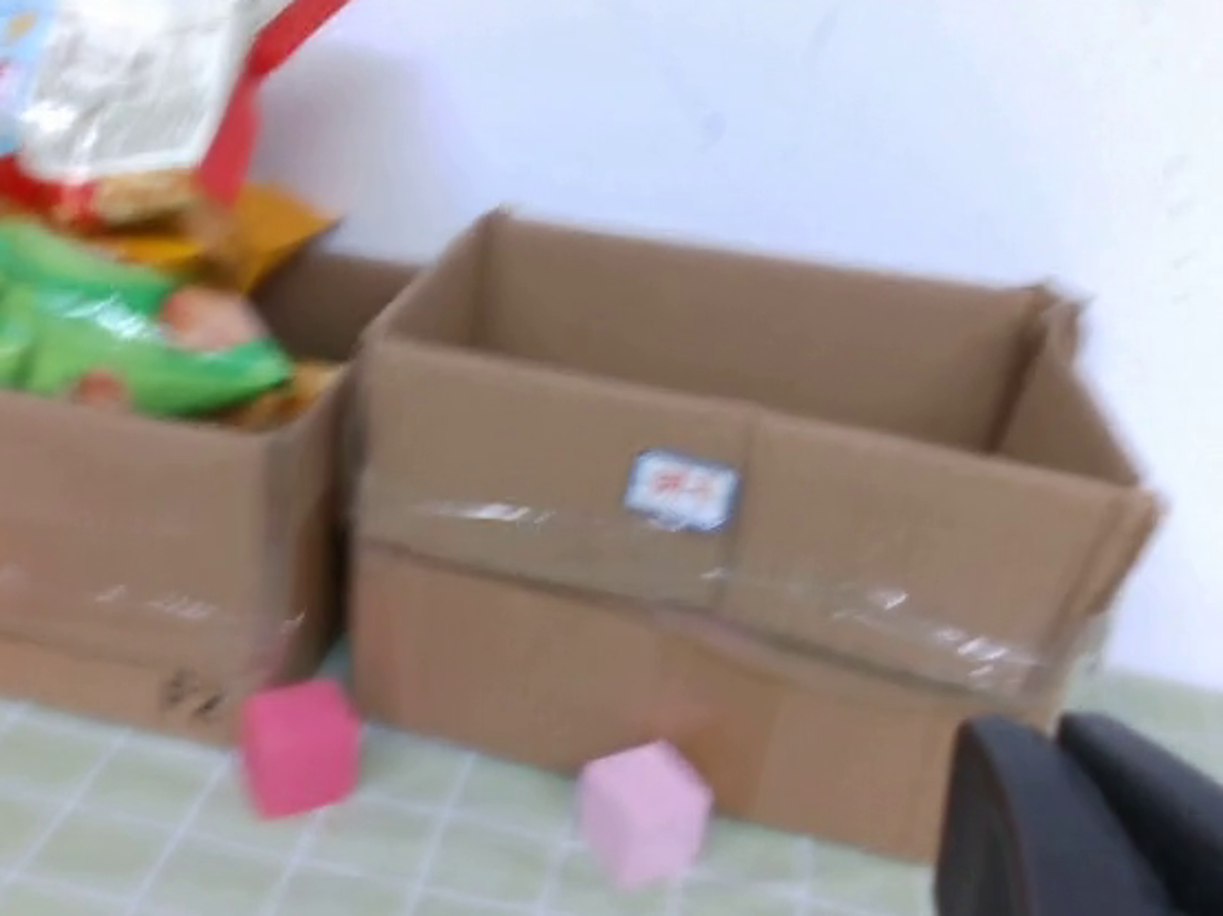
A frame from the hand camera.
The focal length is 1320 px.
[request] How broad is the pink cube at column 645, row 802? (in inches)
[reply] roughly 1.9 in
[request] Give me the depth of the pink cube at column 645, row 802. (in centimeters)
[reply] roughly 47.3 cm
